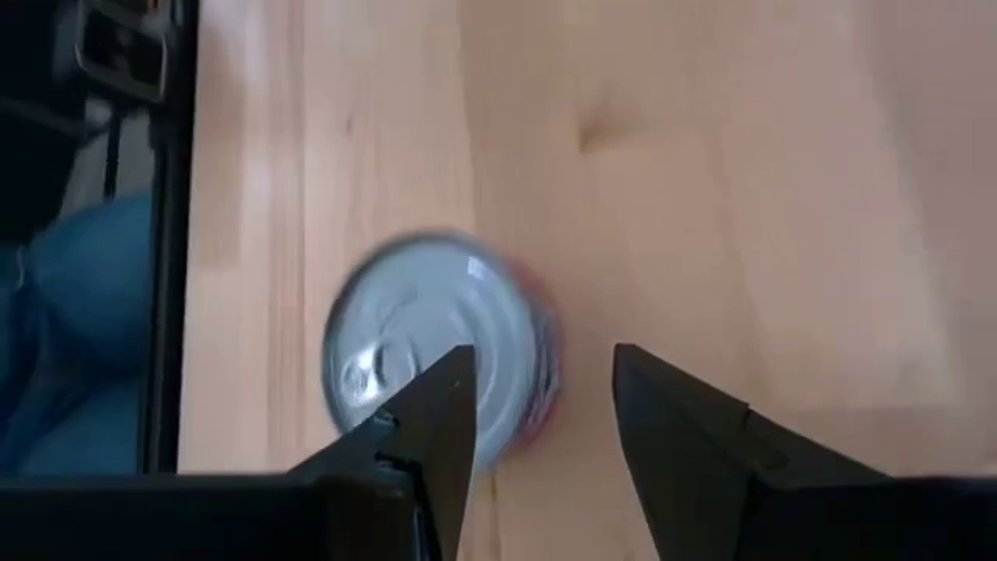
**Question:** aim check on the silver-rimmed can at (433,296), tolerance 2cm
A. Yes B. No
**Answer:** B

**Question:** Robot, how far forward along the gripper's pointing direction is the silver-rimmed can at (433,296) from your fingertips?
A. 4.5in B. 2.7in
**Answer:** B

